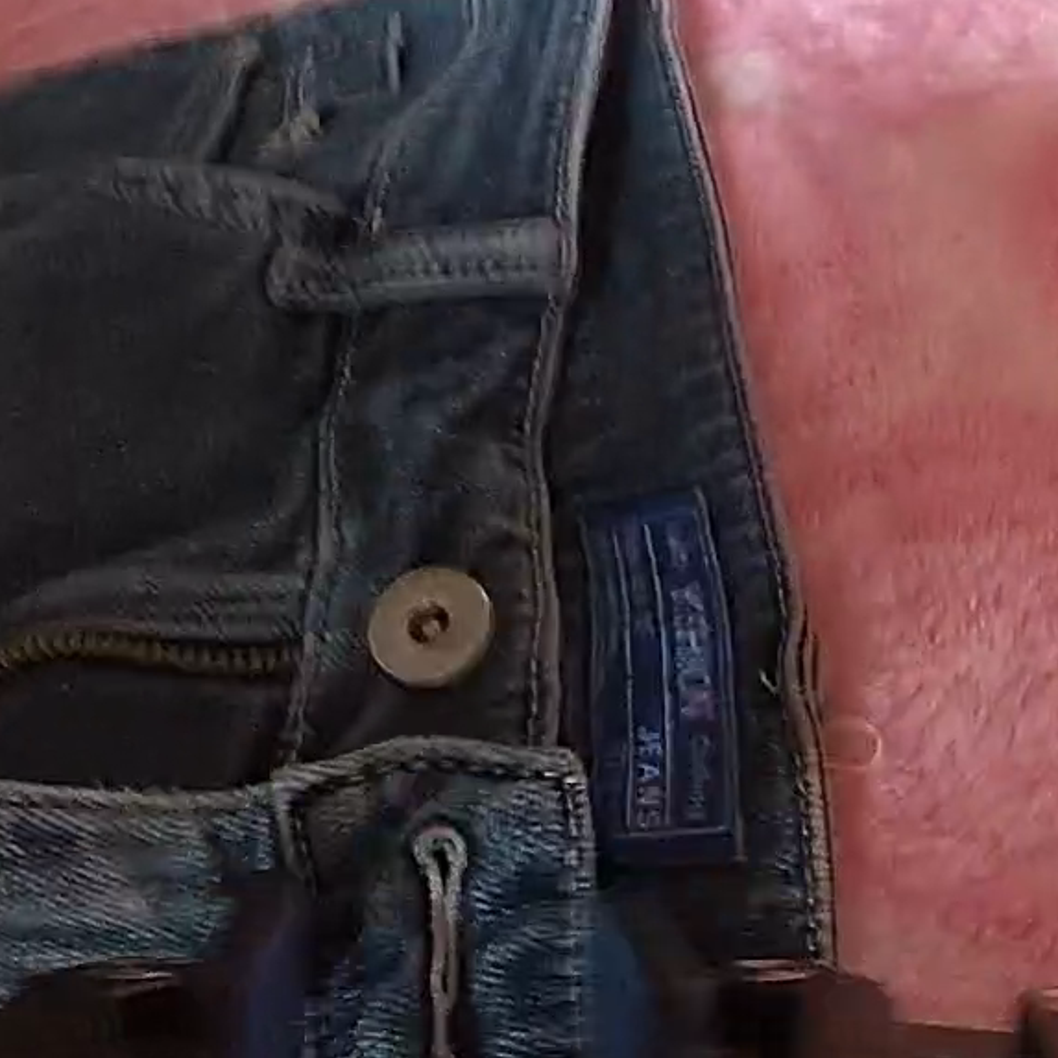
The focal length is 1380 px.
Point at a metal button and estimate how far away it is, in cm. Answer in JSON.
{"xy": [432, 630], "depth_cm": 19.4}
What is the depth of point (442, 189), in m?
0.253
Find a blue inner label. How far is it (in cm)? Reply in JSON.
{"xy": [667, 680], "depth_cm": 18.8}
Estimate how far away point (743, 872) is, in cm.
17.2
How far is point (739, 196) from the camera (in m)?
0.267
